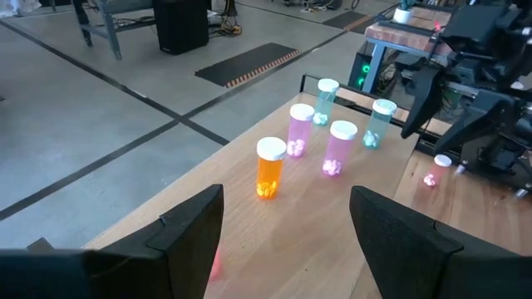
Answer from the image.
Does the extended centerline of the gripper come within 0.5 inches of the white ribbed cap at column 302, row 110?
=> no
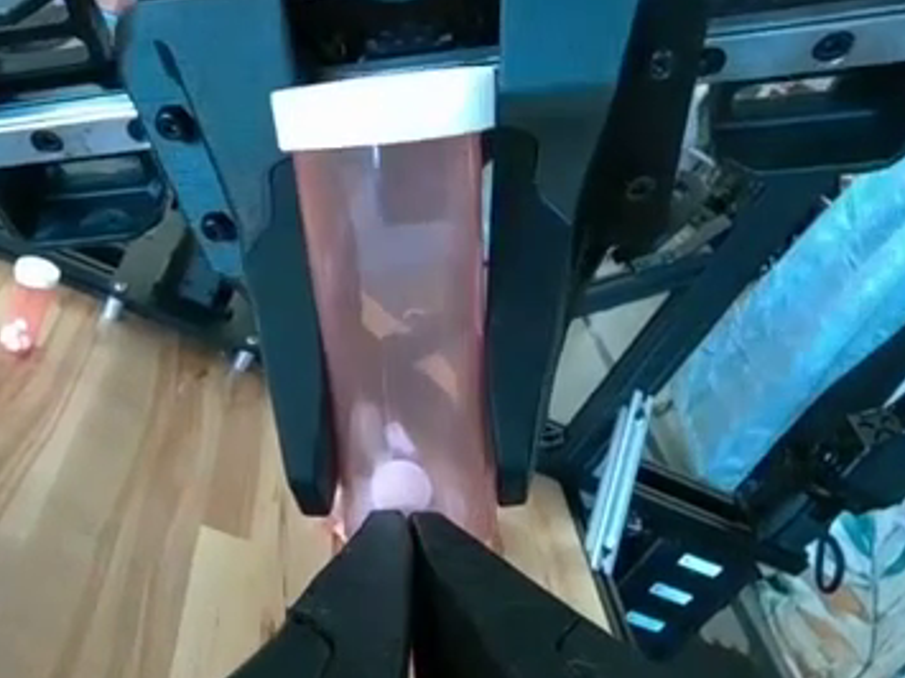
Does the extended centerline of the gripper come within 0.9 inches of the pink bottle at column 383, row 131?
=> no
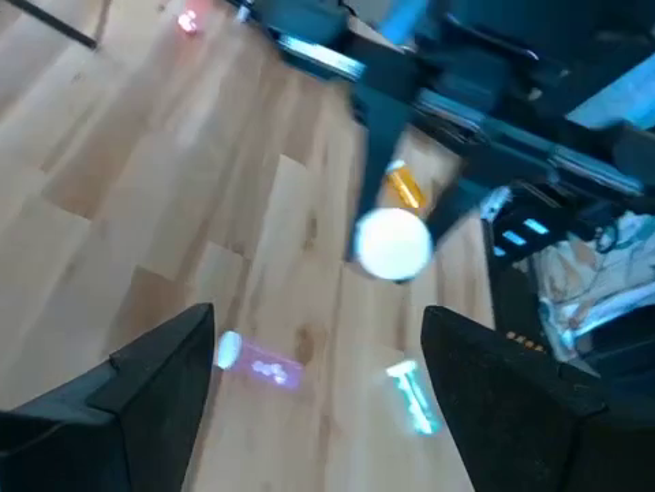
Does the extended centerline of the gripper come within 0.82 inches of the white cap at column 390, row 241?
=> no
